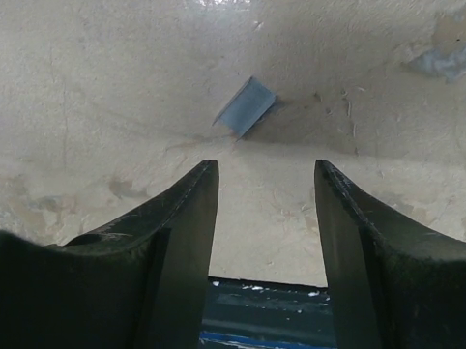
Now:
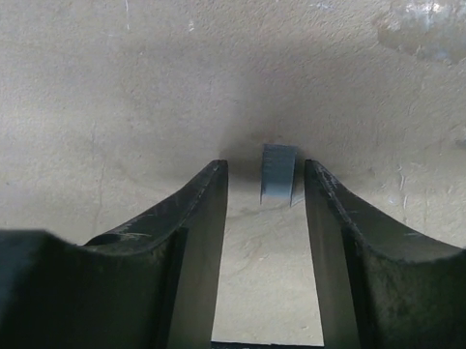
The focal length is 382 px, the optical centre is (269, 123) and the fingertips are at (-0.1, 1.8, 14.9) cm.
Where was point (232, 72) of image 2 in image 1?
out of view
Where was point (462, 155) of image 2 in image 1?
[408, 78]
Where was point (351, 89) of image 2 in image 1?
[287, 4]
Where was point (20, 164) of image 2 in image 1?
out of view
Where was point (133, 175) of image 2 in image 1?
[92, 99]
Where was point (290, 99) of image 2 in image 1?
[228, 16]
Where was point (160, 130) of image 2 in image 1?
[110, 52]
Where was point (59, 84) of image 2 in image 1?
[13, 3]
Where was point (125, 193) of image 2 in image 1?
[87, 118]
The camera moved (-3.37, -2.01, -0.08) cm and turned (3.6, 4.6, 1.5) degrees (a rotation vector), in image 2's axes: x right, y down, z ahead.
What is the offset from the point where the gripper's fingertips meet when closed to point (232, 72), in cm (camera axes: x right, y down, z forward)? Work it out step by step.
Match in image 1: out of view, so can't triangulate
Depth ≈ 13.2 cm
Right of the camera = (x − centre x) × depth / focal length = (232 − 269) × 13.2 / 382 = -1.3 cm
Down from the camera = (y − centre y) × depth / focal length = (72 − 123) × 13.2 / 382 = -1.8 cm
Offset = (right, down, depth) − fingertips = (-1.3, -1.8, 13.2) − (-0.1, 1.8, 14.9) = (-1.2, -3.6, -1.7) cm
Between the fingers? no
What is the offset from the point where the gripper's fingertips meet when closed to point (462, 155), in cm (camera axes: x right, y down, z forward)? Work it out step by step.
Match in image 1: (408, 78)
Lens distortion: small
With the camera's turn undone = (408, 78) rotated by (-3.6, -4.6, -1.5) degrees = (373, 100)
Parallax in x = 373 − 462 = -89 px
Pixels from centre = 373 − 269 = 104 px
Depth = (focal length × move right − pixels from centre × move ahead) / parallax = (382 × (-3.37) − 104 × (-0.08)) / (-89) = (-1287.34 − (-8.32)) / (-89) = -1279.02 / (-89) = 14.4 cm
Right of the camera = (x − centre x) × depth / focal length = (462 − 269) × 14.4 / 382 = 7.3 cm
Down from the camera = (y − centre y) × depth / focal length = (155 − 123) × 14.4 / 382 = 1.2 cm
Offset = (right, down, depth) − fingertips = (7.3, 1.2, 14.4) − (-0.1, 1.8, 14.9) = (7.4, -0.6, -0.5) cm
Between the fingers? no
